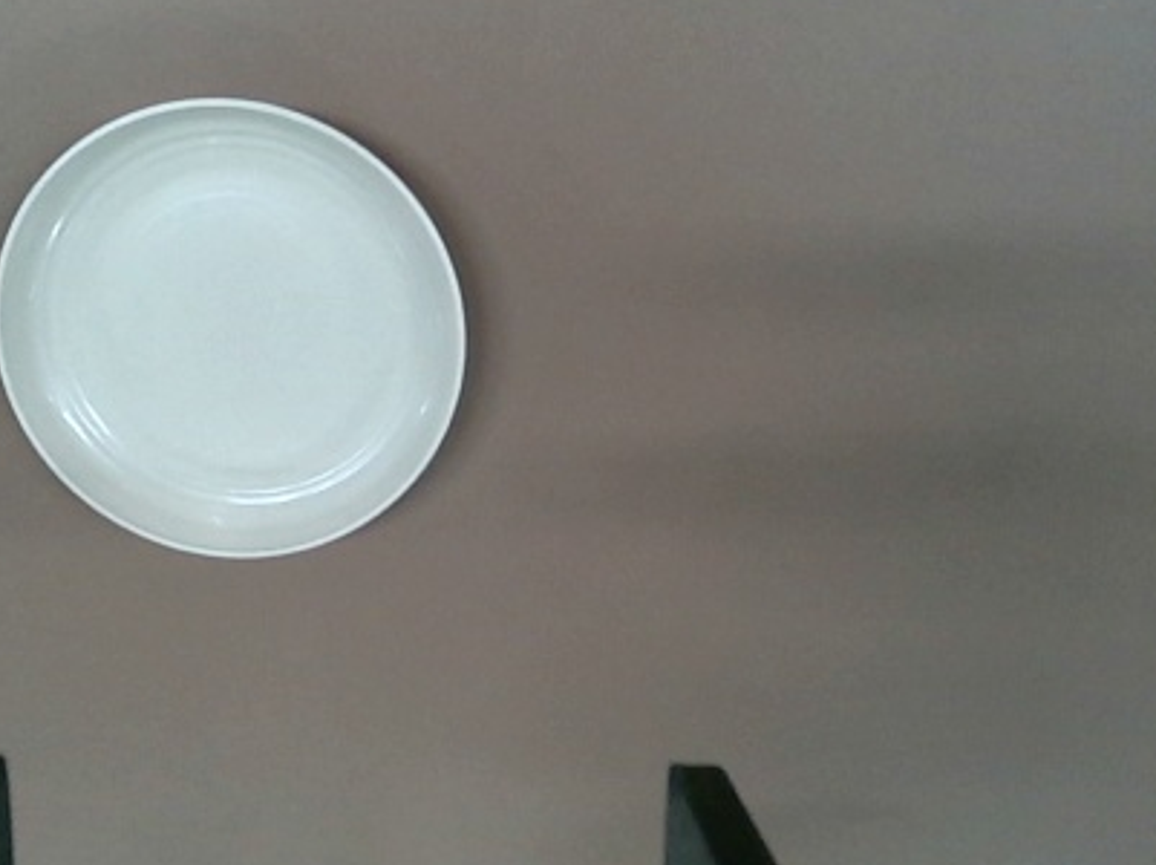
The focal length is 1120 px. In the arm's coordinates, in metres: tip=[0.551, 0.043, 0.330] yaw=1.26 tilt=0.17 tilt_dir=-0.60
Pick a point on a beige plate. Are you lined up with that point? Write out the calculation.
Beige plate: pixel (229, 327)
Where the gripper would land: (425, 317)
Error right in the picture ≈ -0.086 m
Error up in the picture ≈ -0.008 m
Picture right, in the arm's axes = (cos(yaw), sin(yaw)) = (cos(1.26), sin(1.26)) = (0.306, 0.952)
Picture up, in the arm's axes = (-sin(yaw), cos(yaw)) = (-0.952, 0.306)
Move = error right × picture right + error up × picture up = -0.086 × (0.306, 0.952) + (-0.008) × (-0.952, 0.306) = (-0.019, -0.084) m
New position = tip + move = (0.551, 0.043) + (-0.019, -0.084) = (0.532, -0.041) m
Length of the move = √((-0.019)² + (-0.084)²) = 0.086 m
Lined up (within 0.02 m)? 0.086 ≥ 0.02, so no
